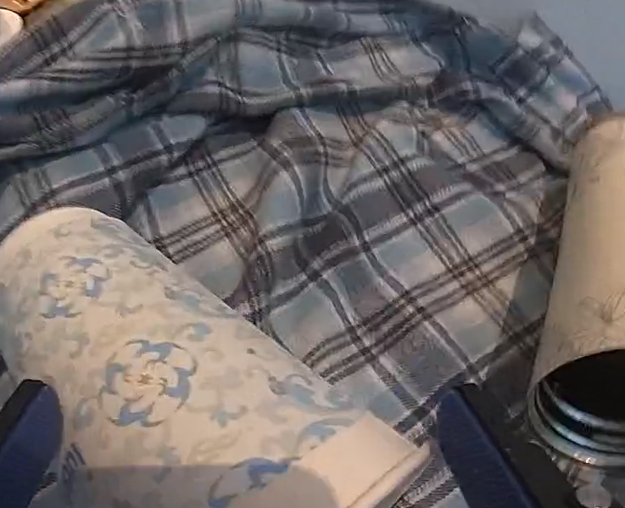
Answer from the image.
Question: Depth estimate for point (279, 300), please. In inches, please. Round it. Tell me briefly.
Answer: From the lens, point (279, 300) is about 8 in away.

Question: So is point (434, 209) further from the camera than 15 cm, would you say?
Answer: yes

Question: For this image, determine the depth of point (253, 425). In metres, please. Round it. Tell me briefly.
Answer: Point (253, 425) is at a depth of 0.10 m.

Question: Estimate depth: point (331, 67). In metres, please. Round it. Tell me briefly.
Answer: Point (331, 67) has a depth from the camera of 0.29 m.

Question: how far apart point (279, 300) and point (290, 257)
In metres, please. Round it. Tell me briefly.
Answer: Point (279, 300) and point (290, 257) sit about 0.02 m from each other.

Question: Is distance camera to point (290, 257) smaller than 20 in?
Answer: yes

